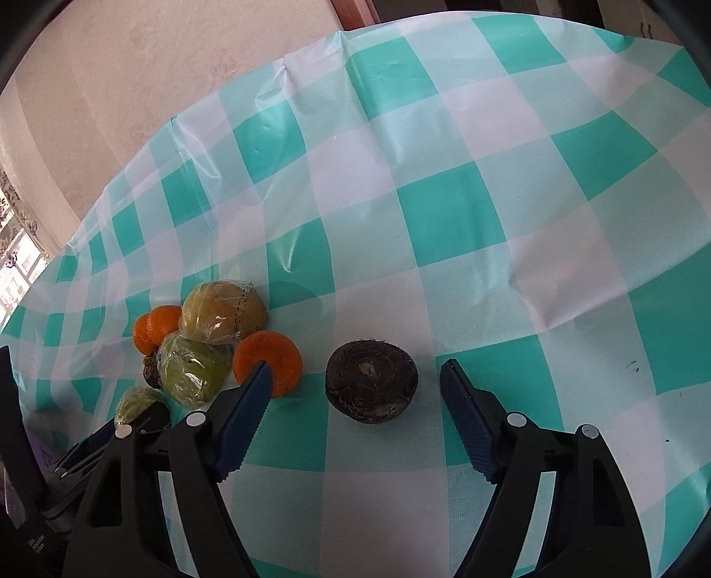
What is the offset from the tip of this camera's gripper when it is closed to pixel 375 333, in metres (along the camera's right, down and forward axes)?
(0.009, -0.014, 0.026)

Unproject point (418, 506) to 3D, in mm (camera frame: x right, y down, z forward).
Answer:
(26, 90, 89)

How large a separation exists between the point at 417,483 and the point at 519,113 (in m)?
0.219

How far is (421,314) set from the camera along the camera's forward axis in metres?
0.151

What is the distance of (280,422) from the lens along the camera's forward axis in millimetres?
137

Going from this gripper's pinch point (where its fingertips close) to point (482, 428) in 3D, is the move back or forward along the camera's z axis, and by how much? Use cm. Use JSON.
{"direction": "back", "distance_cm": 5.7}

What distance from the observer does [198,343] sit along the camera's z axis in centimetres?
16.1

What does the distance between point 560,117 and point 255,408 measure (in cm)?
23.6

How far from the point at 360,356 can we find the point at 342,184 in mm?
125

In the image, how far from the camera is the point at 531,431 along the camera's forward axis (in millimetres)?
63

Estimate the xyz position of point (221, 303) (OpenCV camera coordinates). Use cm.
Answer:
(-8.7, 0.6, 16.1)

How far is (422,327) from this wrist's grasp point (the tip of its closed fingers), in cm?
4.3

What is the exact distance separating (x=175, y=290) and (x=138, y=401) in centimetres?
13.1

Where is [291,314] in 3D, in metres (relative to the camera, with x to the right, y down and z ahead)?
(-0.047, 0.014, 0.190)

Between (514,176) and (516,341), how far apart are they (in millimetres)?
98

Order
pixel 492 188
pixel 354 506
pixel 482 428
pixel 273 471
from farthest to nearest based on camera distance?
pixel 492 188 > pixel 273 471 > pixel 354 506 > pixel 482 428

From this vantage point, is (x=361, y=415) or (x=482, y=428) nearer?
(x=482, y=428)

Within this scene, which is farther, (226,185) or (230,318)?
(226,185)

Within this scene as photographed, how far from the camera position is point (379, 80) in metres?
0.152

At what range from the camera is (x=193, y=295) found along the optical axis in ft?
0.537

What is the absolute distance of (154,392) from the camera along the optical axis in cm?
17.0

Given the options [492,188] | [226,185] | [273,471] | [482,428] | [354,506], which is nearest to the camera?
[482,428]

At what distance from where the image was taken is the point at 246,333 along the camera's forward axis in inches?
6.49

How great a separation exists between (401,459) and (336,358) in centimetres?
5.7

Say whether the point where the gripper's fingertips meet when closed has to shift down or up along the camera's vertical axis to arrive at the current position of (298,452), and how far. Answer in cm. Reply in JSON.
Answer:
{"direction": "down", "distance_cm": 4.5}

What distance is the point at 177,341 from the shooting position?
15.7 cm
